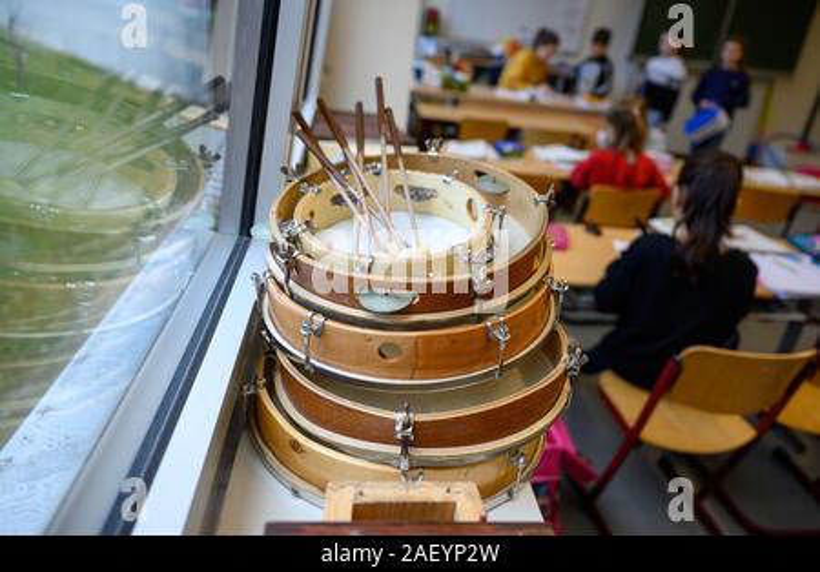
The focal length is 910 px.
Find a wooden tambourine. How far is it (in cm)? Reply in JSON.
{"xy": [430, 410], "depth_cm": 90.3}
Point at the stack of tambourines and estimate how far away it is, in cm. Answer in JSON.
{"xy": [410, 337], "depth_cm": 84.7}
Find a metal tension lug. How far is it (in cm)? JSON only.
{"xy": [405, 439], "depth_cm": 86.1}
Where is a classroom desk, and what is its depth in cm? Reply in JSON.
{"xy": [673, 173], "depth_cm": 275.1}
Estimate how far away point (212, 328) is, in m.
1.017
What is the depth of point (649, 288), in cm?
168.5
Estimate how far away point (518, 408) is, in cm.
89.1
